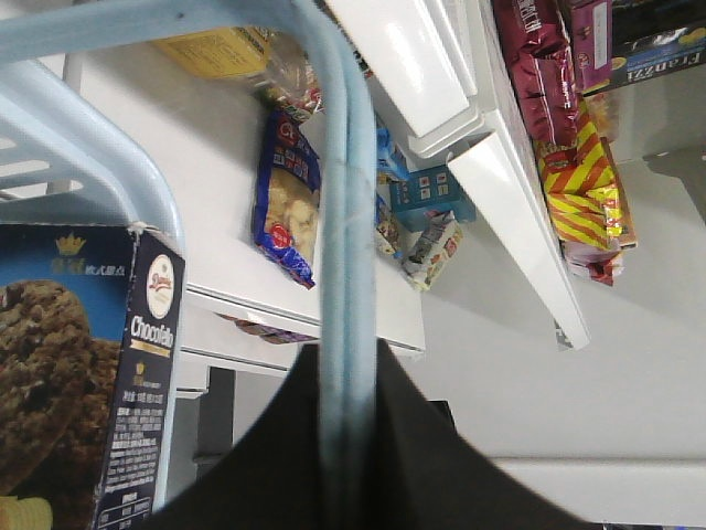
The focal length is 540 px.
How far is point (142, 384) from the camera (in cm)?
20.3
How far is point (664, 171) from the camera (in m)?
1.07
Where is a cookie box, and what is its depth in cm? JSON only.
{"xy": [92, 293], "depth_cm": 20.7}
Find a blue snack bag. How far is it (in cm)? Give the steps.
Position in the image: (285, 215)
Opposite edges: (282, 267), (292, 120)
Size in pixels = √((292 − 282)² + (267 − 120)²) = 147 px
Actual size ≈ 19.1 cm
Distance from the camera = focal length × actual size / size in pixels = 540 × 19.1 / 147 = 70.2 cm
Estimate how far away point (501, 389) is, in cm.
116.4
